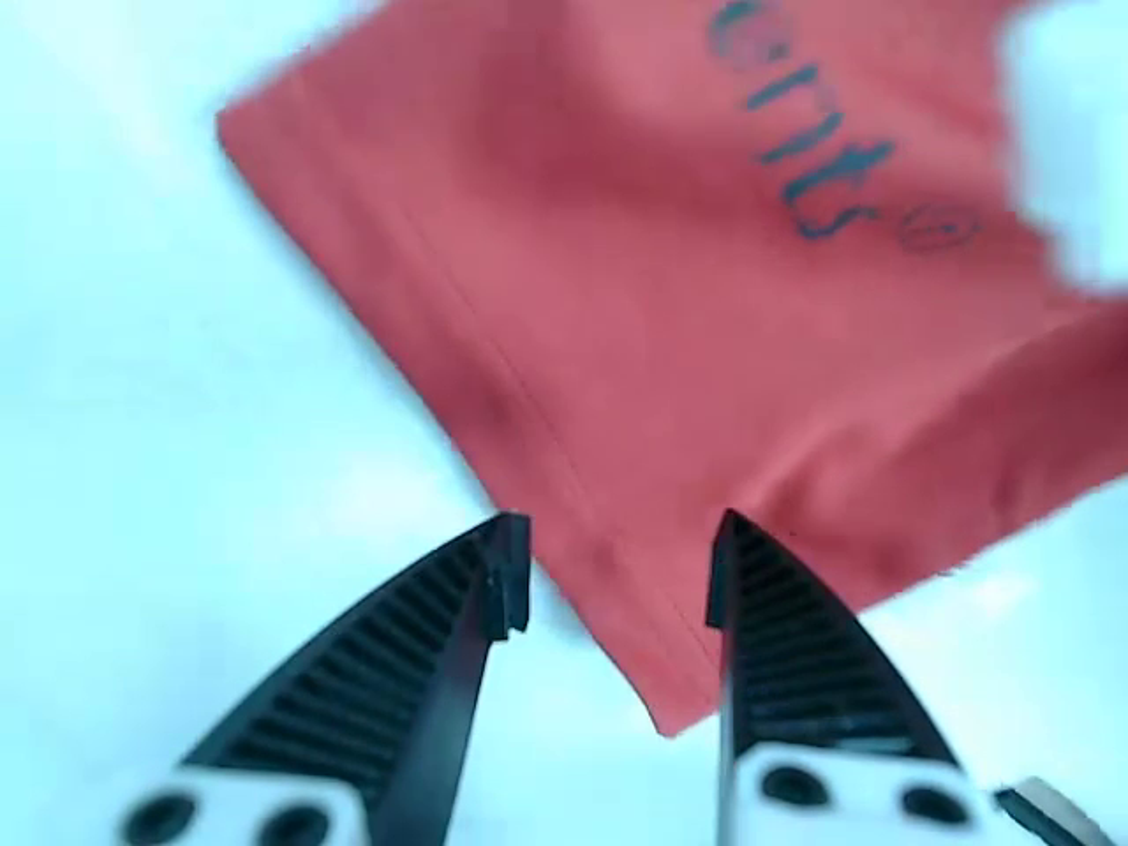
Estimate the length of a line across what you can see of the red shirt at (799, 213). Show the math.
Real size ≈ 12.1 cm
Endpoints: (439, 422), (1000, 97)
Size in pixels = √((1000 − 439)² + (422 − 97)²) = 648 px
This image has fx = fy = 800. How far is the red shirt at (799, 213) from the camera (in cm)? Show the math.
Depth = focal length × real size / size in pixels = 800 × 12.1 / 648 = 14.9 cm
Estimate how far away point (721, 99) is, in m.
0.143
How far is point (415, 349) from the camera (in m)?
0.159
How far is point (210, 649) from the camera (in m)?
0.185
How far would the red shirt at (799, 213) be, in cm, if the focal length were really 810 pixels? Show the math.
Depth = focal length × real size / size in pixels = 810 × 12.1 / 648 = 15.1 cm
